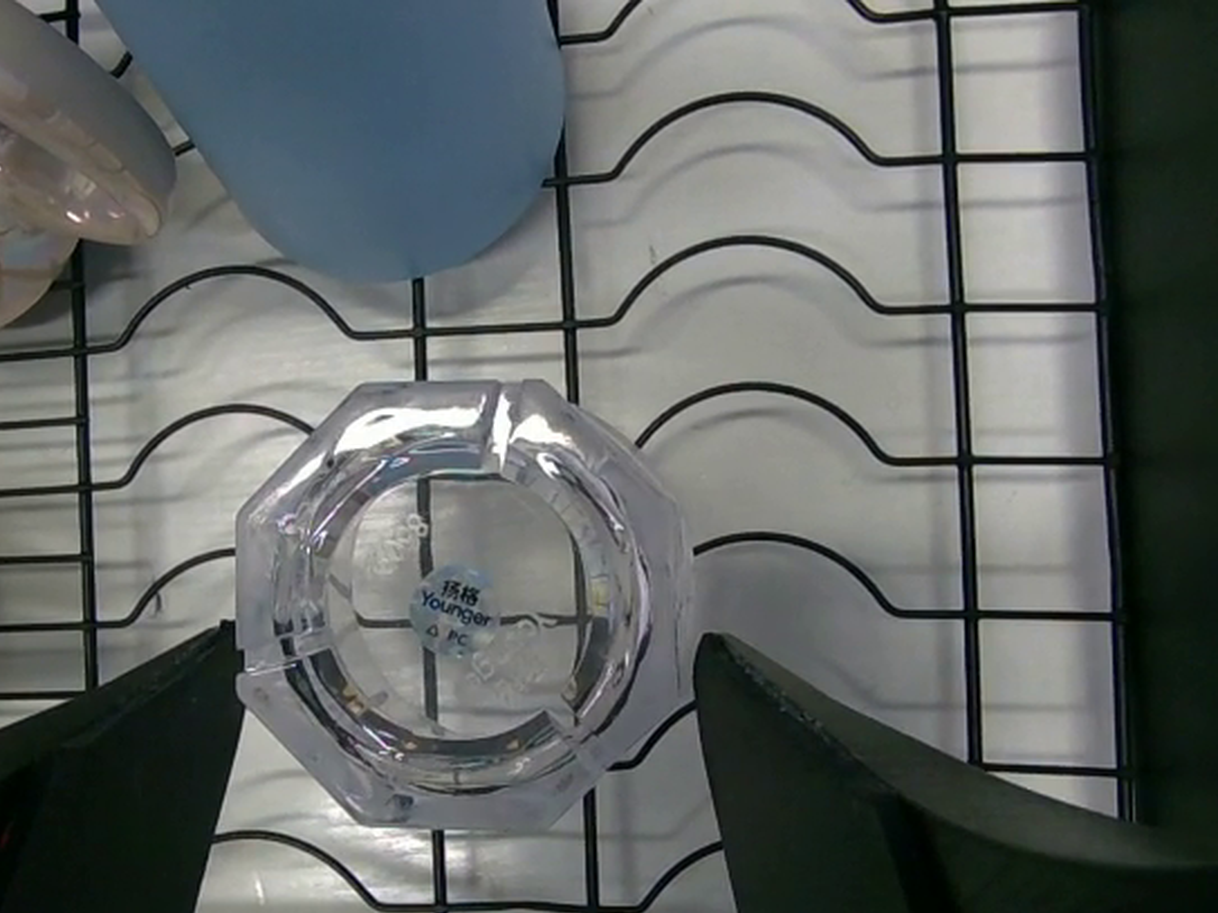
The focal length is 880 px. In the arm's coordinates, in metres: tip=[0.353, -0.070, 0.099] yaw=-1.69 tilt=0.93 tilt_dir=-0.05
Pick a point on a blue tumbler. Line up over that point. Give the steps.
Blue tumbler: at (353, 115)
Spot straight below the gripper: (468, 648)
Gap right in the picture ≈ -0.021 m
Gap up in the picture ≈ 0.091 m
Picture right, in the arm's axes = (cos(yaw), sin(yaw)) = (cos(-1.69), sin(-1.69)) = (-0.119, -0.993)
Picture up, in the arm's axes = (-sin(yaw), cos(yaw)) = (0.993, -0.119)
Move = gap right * picture right + gap up * picture up = -0.021 * (-0.119, -0.993) + 0.091 * (0.993, -0.119) = (0.093, 0.010) m
New position = tip + move = (0.353, -0.070) + (0.093, 0.010) = (0.446, -0.060) m
Length of the move = sqrt(0.093^2 + 0.010^2) = 0.094 m
Lined up to begin with (within 0.02 m)? 0.094 >= 0.02, so no
